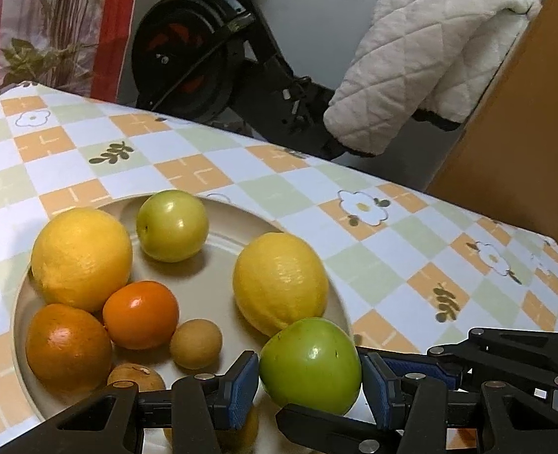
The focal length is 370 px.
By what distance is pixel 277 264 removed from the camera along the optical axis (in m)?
0.194

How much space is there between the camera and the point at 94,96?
878 mm

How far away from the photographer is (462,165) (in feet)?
1.958

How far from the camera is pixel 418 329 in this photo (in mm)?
266

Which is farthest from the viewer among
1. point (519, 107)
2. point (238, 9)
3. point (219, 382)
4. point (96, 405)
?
point (238, 9)

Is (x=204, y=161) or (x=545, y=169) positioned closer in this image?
(x=204, y=161)

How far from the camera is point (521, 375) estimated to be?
11.6cm

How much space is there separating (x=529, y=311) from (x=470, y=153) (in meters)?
0.336

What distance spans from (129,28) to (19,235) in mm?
847

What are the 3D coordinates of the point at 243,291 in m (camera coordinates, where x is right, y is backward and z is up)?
(-0.019, -0.197, -0.035)

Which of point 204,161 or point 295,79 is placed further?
point 295,79

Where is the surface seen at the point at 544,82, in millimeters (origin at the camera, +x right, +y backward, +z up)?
(418, -453, 253)

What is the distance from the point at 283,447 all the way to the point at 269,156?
0.301 meters

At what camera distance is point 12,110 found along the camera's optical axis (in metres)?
0.327

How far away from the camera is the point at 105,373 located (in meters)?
0.150

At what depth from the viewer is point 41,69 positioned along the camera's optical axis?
0.672 m

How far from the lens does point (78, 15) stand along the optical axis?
672 millimetres

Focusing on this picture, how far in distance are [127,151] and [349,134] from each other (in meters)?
0.536

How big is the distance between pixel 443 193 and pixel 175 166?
50.5 centimetres

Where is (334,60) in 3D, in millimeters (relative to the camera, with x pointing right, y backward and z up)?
(180, -1177, 578)

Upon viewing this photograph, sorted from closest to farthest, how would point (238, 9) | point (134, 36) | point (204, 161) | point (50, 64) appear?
1. point (204, 161)
2. point (50, 64)
3. point (238, 9)
4. point (134, 36)

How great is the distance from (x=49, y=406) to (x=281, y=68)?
80.4 centimetres

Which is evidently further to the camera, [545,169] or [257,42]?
[257,42]
